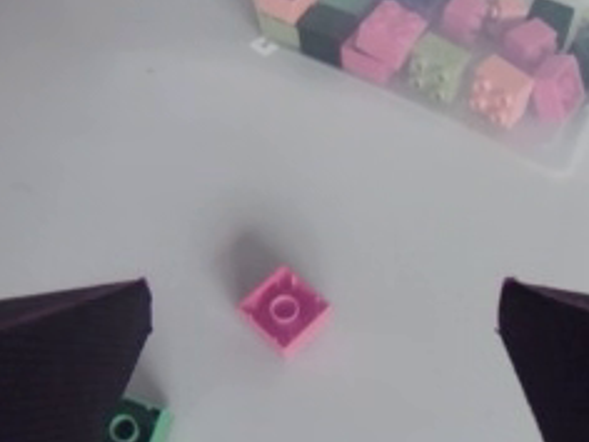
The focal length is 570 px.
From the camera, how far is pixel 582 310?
0.082 meters

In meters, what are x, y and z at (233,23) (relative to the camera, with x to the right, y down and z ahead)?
(-0.046, -0.143, 0.396)

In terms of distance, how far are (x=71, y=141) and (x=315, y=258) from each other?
0.588 ft

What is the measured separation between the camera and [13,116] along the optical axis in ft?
1.197

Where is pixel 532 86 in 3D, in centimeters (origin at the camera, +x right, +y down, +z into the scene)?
(12.2, -6.7, 26.6)

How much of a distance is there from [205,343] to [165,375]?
2.6 cm

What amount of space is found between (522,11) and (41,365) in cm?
23.8

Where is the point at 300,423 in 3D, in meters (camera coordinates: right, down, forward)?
(0.002, 0.095, 0.254)

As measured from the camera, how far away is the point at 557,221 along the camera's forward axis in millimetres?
298

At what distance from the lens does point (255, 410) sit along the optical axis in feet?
0.849

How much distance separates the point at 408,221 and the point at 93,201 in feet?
0.598

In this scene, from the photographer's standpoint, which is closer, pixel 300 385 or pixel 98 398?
pixel 98 398

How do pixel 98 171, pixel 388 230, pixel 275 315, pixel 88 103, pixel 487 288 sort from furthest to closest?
pixel 88 103
pixel 98 171
pixel 388 230
pixel 487 288
pixel 275 315

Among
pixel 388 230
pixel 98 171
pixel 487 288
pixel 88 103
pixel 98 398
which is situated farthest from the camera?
pixel 88 103

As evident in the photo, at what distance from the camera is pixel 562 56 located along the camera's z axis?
0.237 meters

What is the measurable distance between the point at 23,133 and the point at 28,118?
0.044ft

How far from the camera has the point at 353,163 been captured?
327 millimetres

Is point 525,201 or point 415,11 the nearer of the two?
point 415,11

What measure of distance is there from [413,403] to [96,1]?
1.262 ft

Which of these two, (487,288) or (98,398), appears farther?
(487,288)

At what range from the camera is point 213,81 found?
0.368 m

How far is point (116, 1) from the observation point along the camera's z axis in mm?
422

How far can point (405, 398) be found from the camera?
0.842 feet
